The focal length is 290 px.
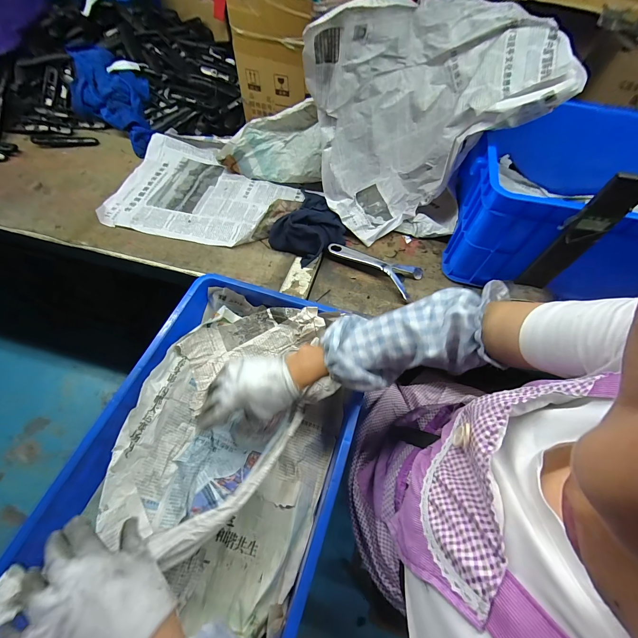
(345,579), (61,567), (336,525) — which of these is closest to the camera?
(61,567)

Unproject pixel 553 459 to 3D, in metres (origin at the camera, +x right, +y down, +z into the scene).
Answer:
(0.166, 0.099, 0.205)

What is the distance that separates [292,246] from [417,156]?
1.091 feet

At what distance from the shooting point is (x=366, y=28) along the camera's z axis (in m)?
0.44

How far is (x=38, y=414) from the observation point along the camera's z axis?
45.72 inches

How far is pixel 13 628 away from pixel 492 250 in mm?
743

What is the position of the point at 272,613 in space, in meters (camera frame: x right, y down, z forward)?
(-0.054, 0.347, 0.341)

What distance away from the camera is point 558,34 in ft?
1.59

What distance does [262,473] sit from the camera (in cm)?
36.2

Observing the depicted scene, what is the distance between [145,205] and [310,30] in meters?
0.50

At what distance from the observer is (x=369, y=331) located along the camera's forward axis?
387mm

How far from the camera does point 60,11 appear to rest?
0.88m

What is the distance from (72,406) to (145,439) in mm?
1081

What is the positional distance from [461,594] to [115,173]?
1.01m

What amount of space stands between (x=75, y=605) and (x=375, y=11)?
30.44 inches

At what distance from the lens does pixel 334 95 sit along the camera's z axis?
1.663ft

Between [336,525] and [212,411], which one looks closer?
[212,411]

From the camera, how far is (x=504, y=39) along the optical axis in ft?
1.66

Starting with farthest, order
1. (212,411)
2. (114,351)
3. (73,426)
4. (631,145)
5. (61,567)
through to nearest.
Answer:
(114,351) > (73,426) > (631,145) > (212,411) > (61,567)

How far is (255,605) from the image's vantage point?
34.3cm

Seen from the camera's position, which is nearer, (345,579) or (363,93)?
(363,93)

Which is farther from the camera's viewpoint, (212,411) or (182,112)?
(182,112)

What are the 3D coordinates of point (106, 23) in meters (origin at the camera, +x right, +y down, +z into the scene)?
(-0.639, -0.887, 0.872)
